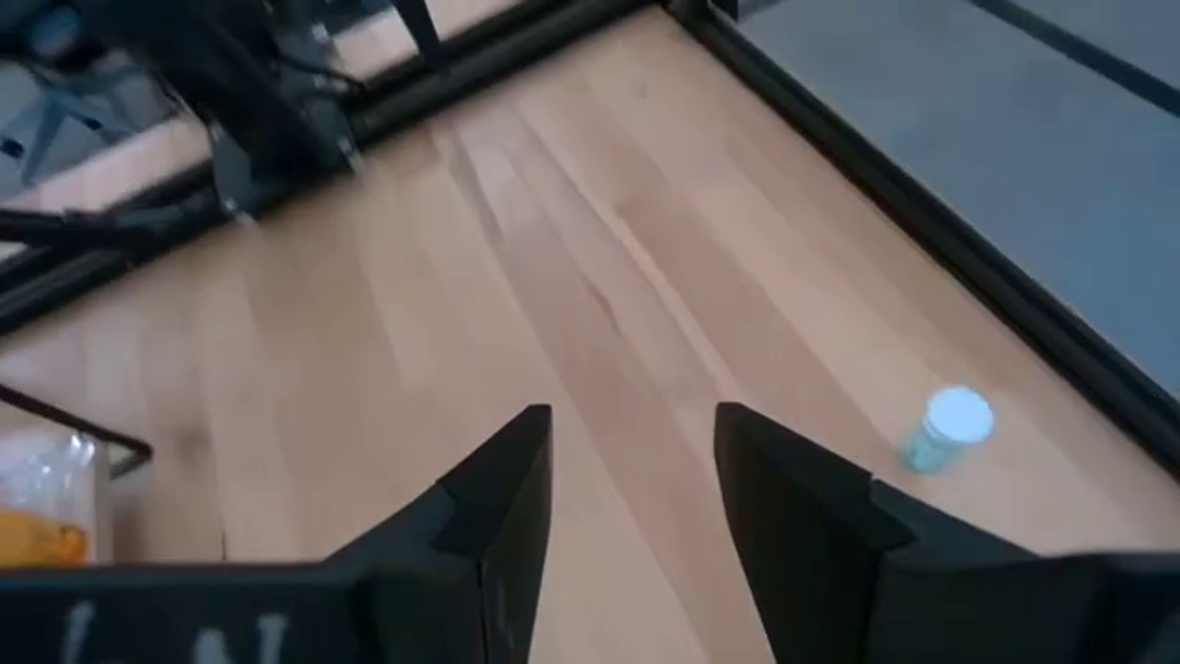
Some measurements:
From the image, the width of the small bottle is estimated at 2.4 cm.
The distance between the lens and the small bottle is 26.4 cm.
